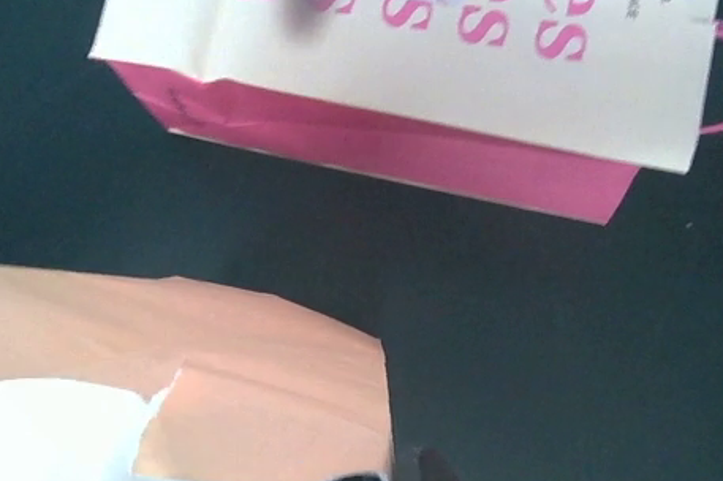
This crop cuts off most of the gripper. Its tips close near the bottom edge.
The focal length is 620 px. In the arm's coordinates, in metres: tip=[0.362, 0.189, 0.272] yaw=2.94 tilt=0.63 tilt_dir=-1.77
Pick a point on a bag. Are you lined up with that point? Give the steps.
Bag: pixel (529, 94)
Spot straight below the gripper: (392, 404)
Offset right in the picture ≈ 0.061 m
Offset up in the picture ≈ 0.136 m
Picture right, in the arm's axes = (cos(yaw), sin(yaw)) = (cos(2.94), sin(2.94)) = (-0.980, 0.200)
Picture up, in the arm's axes = (-sin(yaw), cos(yaw)) = (-0.200, -0.980)
Move = offset right × picture right + offset up × picture up = 0.061 × (-0.980, 0.200) + 0.136 × (-0.200, -0.980) = (-0.087, -0.121) m
Target = tip + move = (0.362, 0.189) + (-0.087, -0.121) = (0.275, 0.068) m
Length of the move = √((-0.087)² + (-0.121)²) = 0.149 m
Lined up (within 0.02 m)? 0.149 ≥ 0.02, so no
